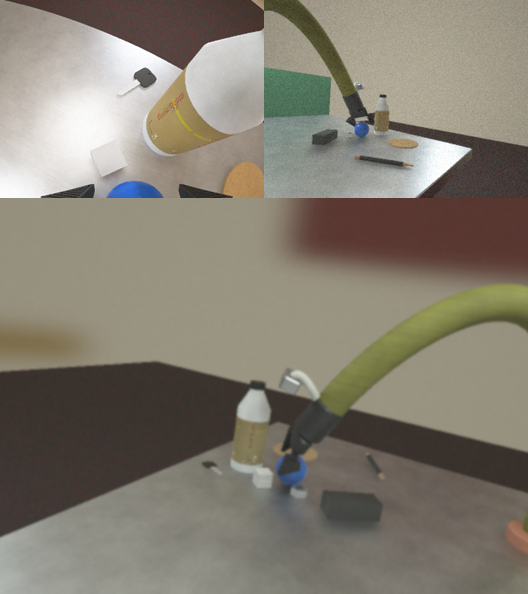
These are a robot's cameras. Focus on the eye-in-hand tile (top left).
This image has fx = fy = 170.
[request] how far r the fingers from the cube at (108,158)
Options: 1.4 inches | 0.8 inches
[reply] 1.4 inches
